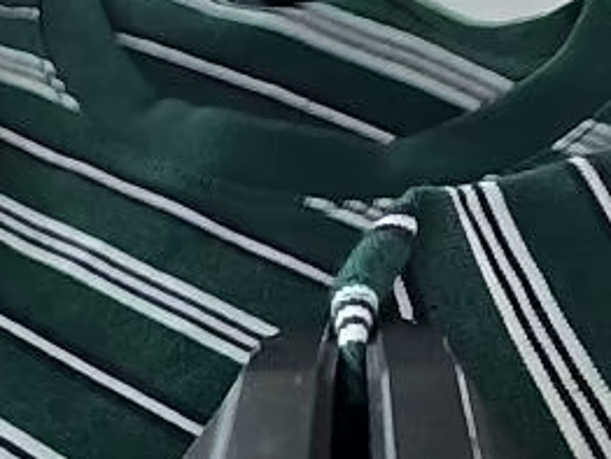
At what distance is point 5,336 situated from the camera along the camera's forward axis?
13.6 cm

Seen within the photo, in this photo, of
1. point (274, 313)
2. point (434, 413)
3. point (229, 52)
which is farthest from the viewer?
point (229, 52)

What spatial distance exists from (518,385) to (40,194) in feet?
0.351

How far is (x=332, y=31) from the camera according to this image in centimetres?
18.0

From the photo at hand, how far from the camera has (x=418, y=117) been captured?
16.1 centimetres

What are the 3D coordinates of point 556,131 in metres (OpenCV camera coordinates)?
(0.054, -0.021, 0.150)

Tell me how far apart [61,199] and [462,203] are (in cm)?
8.5

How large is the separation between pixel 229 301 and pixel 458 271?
44 mm

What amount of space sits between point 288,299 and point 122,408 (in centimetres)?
3.5

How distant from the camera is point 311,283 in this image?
0.439 ft

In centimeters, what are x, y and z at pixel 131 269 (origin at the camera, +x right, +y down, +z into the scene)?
(-3.4, 0.8, 14.2)

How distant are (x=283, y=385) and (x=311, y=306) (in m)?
0.053

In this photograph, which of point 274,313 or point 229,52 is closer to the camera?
point 274,313

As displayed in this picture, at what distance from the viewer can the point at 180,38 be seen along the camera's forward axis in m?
0.184

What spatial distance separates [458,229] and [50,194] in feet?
0.288

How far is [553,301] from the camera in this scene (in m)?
0.112

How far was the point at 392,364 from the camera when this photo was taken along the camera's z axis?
8.4 centimetres

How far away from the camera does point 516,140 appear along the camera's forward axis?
0.491 feet

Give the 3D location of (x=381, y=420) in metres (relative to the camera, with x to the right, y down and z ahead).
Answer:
(0.008, 0.020, 0.071)

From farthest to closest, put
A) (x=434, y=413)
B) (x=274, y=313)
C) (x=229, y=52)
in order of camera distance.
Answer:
1. (x=229, y=52)
2. (x=274, y=313)
3. (x=434, y=413)

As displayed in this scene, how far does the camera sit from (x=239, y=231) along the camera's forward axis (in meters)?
0.145

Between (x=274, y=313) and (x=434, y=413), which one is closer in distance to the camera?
(x=434, y=413)
